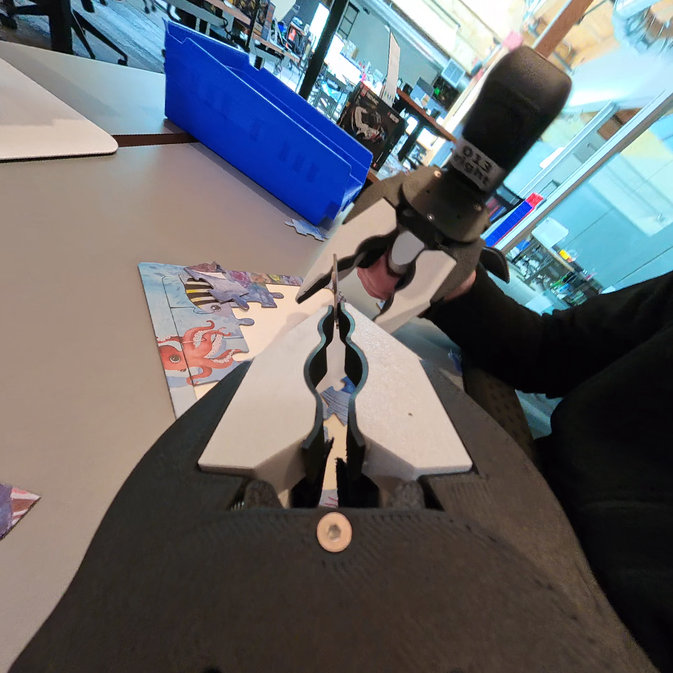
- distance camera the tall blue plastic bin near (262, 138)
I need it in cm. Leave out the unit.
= 38.9
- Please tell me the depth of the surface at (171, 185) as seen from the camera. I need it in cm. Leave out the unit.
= 31.4
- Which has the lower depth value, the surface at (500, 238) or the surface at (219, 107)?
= surface at (219, 107)
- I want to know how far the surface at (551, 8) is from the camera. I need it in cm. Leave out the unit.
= 381.6
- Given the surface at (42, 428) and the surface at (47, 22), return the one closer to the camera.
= surface at (42, 428)
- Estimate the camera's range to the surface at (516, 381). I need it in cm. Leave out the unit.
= 39.7
